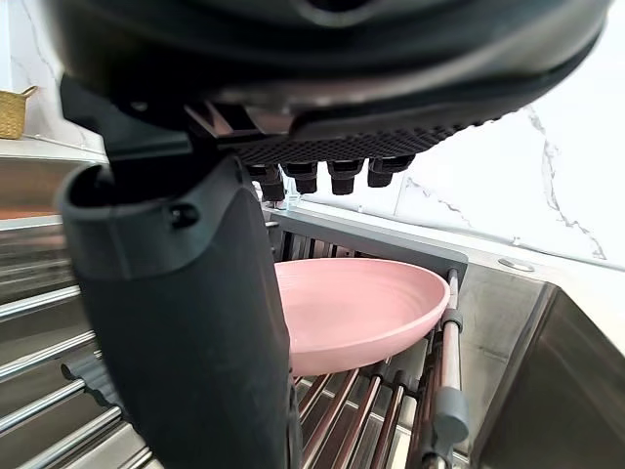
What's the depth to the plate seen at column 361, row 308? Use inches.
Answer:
10.1 inches
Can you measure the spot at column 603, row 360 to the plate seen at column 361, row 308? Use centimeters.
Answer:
15.4 centimeters
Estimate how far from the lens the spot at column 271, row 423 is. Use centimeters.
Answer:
7.0 centimeters
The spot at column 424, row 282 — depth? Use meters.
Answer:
0.239 meters
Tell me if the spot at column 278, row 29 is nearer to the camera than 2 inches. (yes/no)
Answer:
yes
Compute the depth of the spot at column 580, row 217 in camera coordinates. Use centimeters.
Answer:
36.7 centimeters
